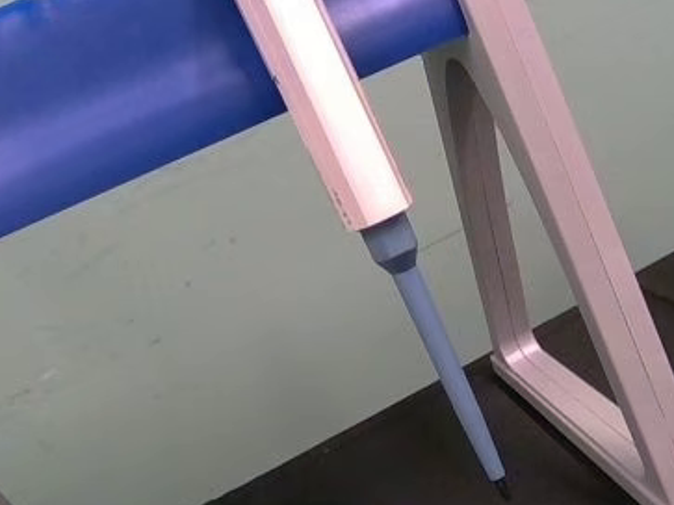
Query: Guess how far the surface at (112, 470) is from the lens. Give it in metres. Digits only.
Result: 0.677
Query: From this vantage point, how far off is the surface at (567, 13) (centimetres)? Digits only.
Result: 68.9
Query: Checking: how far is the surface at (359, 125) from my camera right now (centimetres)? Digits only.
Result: 22.2
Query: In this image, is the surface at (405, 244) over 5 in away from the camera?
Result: yep
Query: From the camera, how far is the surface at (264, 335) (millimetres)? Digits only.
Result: 683
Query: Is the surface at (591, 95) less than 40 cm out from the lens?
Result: nope
